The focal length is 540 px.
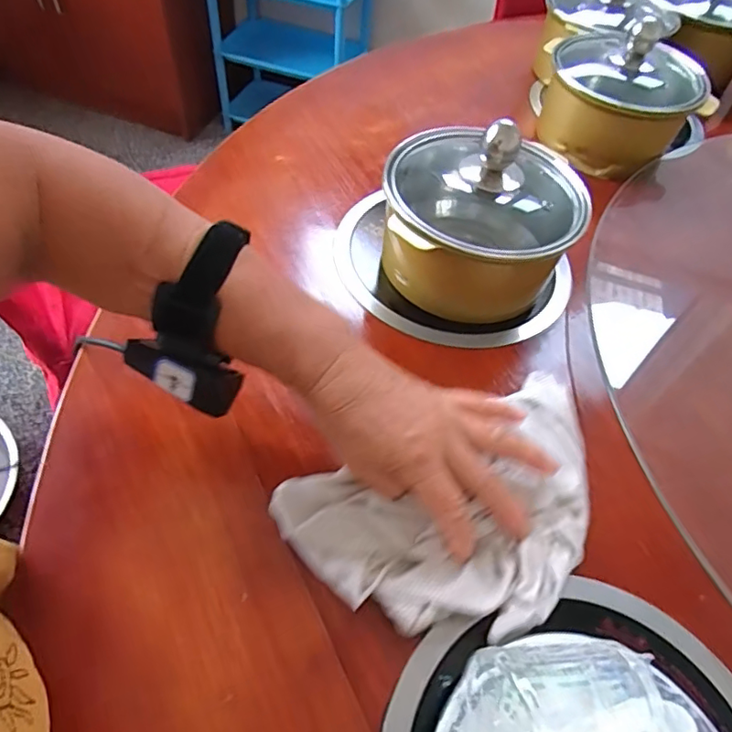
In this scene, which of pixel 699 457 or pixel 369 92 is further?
pixel 699 457

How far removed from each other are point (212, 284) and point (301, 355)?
6.2cm

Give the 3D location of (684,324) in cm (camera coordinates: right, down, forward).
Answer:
(118.5, -15.5, 200.5)

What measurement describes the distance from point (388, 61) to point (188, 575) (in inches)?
24.90

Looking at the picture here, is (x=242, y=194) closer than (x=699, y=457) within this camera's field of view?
Yes

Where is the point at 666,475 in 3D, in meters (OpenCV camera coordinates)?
(0.954, 0.347, 1.712)

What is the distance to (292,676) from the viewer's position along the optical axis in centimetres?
29.1

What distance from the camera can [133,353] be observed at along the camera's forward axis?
0.335 meters

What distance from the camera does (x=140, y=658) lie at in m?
0.294

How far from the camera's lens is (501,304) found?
45.0 cm

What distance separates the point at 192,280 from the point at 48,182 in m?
0.080

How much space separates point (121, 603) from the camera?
309mm

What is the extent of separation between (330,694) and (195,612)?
8.8 cm

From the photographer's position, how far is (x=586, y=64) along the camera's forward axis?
61.1 centimetres

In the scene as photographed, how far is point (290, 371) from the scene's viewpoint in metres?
0.306

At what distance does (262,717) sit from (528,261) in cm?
34.4

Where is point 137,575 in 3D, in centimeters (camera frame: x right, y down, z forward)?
(-13.4, 12.3, 31.7)

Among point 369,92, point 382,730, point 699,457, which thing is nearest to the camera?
point 382,730

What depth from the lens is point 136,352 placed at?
33.5cm

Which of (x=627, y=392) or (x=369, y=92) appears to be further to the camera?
(x=627, y=392)

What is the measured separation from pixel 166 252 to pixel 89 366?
0.172 metres

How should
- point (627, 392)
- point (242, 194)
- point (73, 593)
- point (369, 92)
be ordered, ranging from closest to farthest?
point (73, 593), point (242, 194), point (369, 92), point (627, 392)

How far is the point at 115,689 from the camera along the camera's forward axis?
0.942ft
